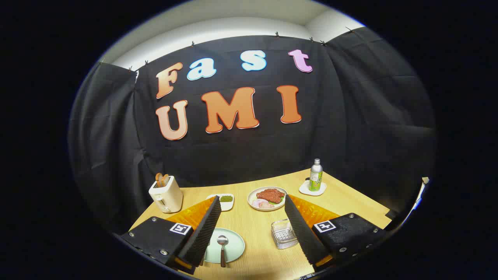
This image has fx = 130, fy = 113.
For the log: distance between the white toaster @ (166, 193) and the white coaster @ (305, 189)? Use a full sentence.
The vector from the white toaster @ (166, 193) to the white coaster @ (305, 189) has a length of 69.6 cm.
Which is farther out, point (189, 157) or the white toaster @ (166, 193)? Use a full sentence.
Ranking point (189, 157) and the white toaster @ (166, 193) by depth, the farther comes out as point (189, 157).
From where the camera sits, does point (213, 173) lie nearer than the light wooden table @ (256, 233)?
No.
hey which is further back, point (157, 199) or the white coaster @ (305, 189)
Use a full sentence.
Between point (157, 199) and the white coaster @ (305, 189), the one lying at greater depth is the white coaster @ (305, 189).
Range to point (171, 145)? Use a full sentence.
The camera's distance to point (171, 145) comes out to 81.3 cm.
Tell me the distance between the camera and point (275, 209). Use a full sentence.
Point (275, 209) sits 49.2 cm from the camera.
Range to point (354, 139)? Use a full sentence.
The estimated depth of point (354, 139) from the camera is 78.4 cm.
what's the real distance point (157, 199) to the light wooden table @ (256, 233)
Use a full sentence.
Point (157, 199) and the light wooden table @ (256, 233) are 47.5 cm apart.
